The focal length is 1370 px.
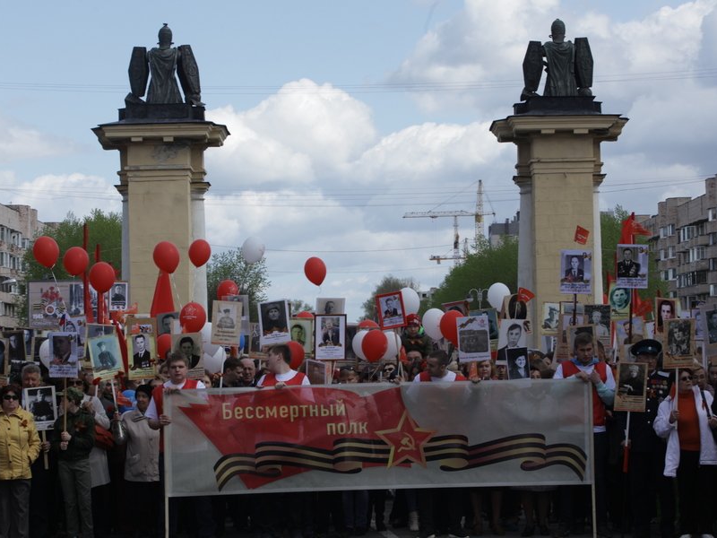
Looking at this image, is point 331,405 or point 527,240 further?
point 527,240

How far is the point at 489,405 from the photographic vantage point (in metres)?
13.7

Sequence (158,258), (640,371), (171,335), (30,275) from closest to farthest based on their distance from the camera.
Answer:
1. (640,371)
2. (171,335)
3. (158,258)
4. (30,275)

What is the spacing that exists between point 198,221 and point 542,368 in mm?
17495

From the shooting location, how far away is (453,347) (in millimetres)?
22205

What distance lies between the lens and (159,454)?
14591 millimetres

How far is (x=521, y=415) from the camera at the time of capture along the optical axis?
45.0 feet

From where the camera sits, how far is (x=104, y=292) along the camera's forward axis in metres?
21.3

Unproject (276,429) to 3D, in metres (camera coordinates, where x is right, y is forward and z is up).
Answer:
(-0.82, 13.69, -1.60)

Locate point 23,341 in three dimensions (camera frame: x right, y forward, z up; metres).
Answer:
(-3.95, 16.15, -0.85)

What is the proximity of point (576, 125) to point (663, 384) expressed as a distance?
1750cm

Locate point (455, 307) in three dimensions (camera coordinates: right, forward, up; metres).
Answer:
(1.57, 22.11, -0.62)

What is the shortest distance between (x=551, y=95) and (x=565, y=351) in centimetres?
1614

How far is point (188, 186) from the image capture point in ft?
103

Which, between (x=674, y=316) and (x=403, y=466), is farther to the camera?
(x=674, y=316)

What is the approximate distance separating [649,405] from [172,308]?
1311 centimetres

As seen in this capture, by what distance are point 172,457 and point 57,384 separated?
2.42m

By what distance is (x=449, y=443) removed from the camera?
13.7 metres

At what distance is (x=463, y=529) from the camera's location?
1492cm

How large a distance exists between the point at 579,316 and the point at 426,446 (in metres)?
7.56

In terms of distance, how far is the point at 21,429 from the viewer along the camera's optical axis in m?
14.0

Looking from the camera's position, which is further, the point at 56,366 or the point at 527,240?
the point at 527,240

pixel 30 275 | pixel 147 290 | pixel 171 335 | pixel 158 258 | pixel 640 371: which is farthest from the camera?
pixel 30 275
